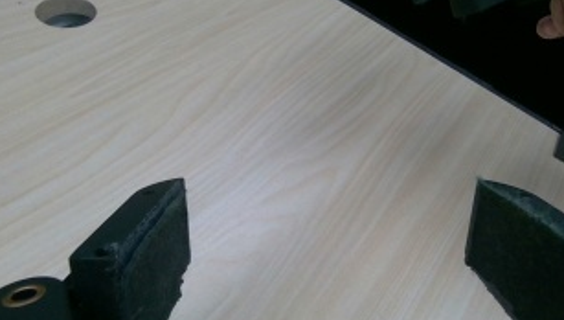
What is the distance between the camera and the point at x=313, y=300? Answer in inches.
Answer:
9.5 inches or so.
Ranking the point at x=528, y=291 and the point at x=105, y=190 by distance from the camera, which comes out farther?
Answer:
The point at x=105, y=190 lies farther out.
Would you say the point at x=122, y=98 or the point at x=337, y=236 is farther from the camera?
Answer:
The more distant is the point at x=122, y=98.
